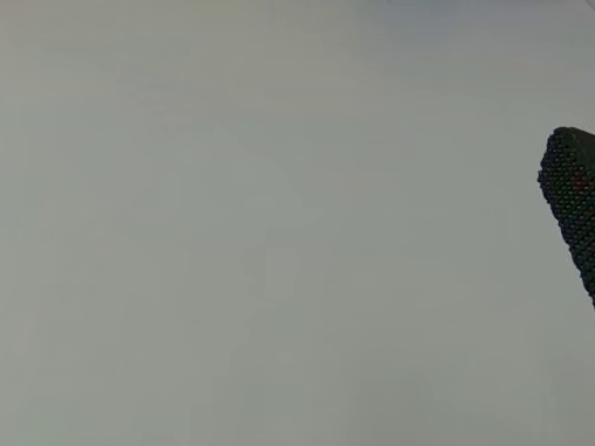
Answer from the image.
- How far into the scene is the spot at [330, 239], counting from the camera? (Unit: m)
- Its depth is about 0.327 metres.
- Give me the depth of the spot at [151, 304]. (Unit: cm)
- 29.1 centimetres, roughly.
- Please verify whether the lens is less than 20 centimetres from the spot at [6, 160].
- nope
